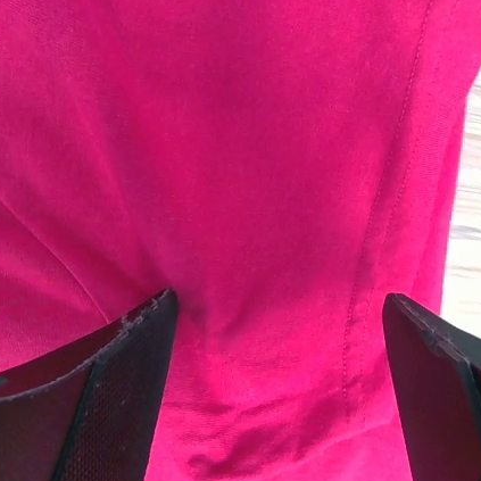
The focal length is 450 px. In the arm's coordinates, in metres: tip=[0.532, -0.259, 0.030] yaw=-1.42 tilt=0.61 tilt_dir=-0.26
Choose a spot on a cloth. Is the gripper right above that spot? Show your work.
Cloth: pixel (235, 140)
Spot straight below the gripper: (280, 294)
Gap right in the picture ~ -0.013 m
Gap up in the picture ~ 0.052 m
Picture right, in the arm's axes = (cos(yaw), sin(yaw)) = (cos(-1.42), sin(-1.42)) = (0.150, -0.989)
Picture up, in the arm's axes = (-sin(yaw), cos(yaw)) = (0.989, 0.150)
Move = gap right * picture right + gap up * picture up = -0.013 * (0.150, -0.989) + 0.052 * (0.989, 0.150) = (0.049, 0.021) m
Target = tip + move = (0.532, -0.259) + (0.049, 0.021) = (0.581, -0.238) m
Length of the move = sqrt(0.049**2 + 0.021**2) = 0.053 m
Lined up (within 0.02 m)? 0.053 >= 0.02, so no
